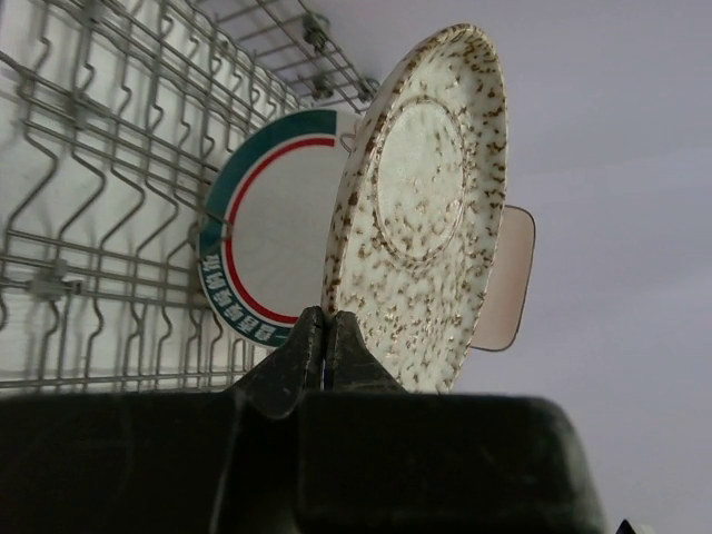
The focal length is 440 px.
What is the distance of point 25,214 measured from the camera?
0.27 meters

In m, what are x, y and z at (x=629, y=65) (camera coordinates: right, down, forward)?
(0.336, -0.246, 0.515)

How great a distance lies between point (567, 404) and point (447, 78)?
0.78m

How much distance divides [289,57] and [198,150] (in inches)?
6.71

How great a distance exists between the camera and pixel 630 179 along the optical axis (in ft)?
2.56

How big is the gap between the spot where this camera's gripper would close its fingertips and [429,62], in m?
0.10

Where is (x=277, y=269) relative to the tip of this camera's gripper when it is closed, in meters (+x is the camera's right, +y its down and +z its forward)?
(-0.050, -0.018, 0.199)

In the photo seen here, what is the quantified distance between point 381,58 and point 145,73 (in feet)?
0.90

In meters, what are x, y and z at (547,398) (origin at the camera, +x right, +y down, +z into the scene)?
(0.371, 0.237, 0.804)

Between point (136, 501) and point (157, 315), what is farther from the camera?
point (157, 315)

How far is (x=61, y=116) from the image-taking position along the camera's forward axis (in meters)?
0.29

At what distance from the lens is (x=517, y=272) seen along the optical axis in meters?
0.45

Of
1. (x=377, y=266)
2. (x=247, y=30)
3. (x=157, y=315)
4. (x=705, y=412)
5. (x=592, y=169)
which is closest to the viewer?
(x=377, y=266)

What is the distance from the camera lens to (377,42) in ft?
1.58

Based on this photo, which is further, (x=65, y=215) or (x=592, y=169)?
(x=592, y=169)

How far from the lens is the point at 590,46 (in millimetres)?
481

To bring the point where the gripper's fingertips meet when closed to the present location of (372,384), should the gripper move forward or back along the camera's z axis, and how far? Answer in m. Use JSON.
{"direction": "back", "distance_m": 0.067}

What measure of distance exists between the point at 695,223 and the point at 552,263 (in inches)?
9.10

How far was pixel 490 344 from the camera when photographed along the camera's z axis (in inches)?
17.67

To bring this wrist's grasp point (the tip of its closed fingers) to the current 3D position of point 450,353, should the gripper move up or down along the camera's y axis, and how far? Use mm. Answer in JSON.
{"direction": "down", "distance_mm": 24}

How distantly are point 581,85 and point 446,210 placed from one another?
490 mm

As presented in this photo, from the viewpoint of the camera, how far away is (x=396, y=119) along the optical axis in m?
0.16

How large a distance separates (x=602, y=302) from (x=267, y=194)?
67.4cm

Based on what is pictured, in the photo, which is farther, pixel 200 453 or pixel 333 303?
pixel 333 303

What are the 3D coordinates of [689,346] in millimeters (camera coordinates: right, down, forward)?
(565, 125, 714)

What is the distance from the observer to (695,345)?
710 millimetres

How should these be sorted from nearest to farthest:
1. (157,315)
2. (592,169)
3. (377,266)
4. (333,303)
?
(333,303)
(377,266)
(157,315)
(592,169)
